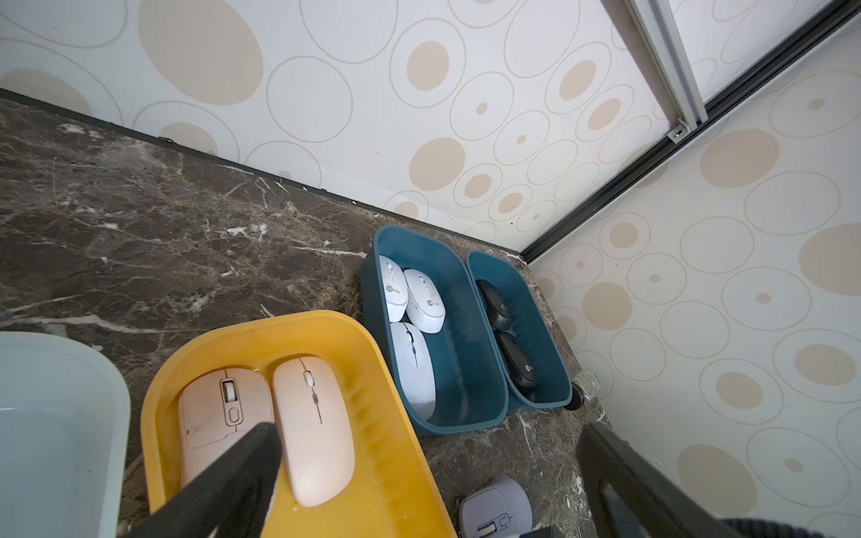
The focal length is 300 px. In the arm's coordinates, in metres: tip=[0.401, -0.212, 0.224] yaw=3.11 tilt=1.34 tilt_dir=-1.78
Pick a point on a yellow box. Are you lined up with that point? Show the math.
Yellow box: at (261, 326)
Spot straight below the gripper: (247, 532)
Offset right in the picture ≈ -0.050 m (as if seen from straight overhead; perspective puts the point's pixel right of the landing spot)
Offset up in the picture ≈ 0.103 m
Picture right, in the arm's axes = (cos(yaw), sin(yaw)) = (cos(3.11), sin(3.11)) = (-1.000, 0.032)
Picture up, in the arm's axes = (-sin(yaw), cos(yaw)) = (-0.032, -1.000)
Move = offset right * picture right + offset up * picture up = -0.050 * (-1.000, 0.032) + 0.103 * (-0.032, -1.000) = (0.047, -0.105) m
New position = tip + move = (0.401, -0.212) + (0.047, -0.105) = (0.448, -0.317) m
Distance to move = sqrt(0.047^2 + (-0.105)^2) = 0.115 m
Lined up (within 0.02 m)? 0.115 >= 0.02, so no
